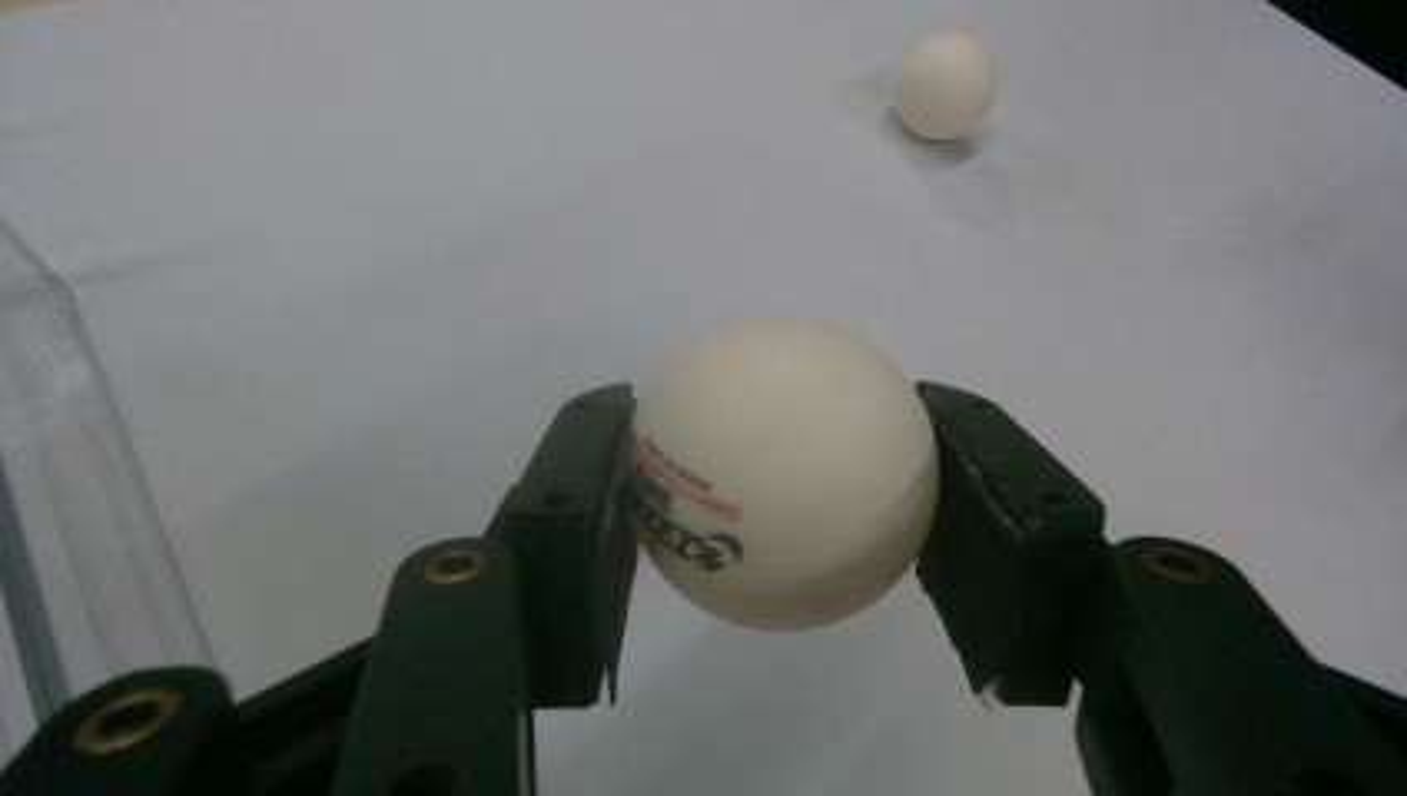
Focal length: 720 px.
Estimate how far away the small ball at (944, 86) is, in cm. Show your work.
Real size ≈ 3.8 cm
Endpoints: (894, 86), (997, 86)
Size in the image = 997 − 894 = 103 px
Depth = focal length × real size ÷ size in the image = 720 × 3.8 ÷ 103 = 26.6 cm
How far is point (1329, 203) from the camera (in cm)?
33.2
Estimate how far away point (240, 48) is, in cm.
25.4
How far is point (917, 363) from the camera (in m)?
0.241
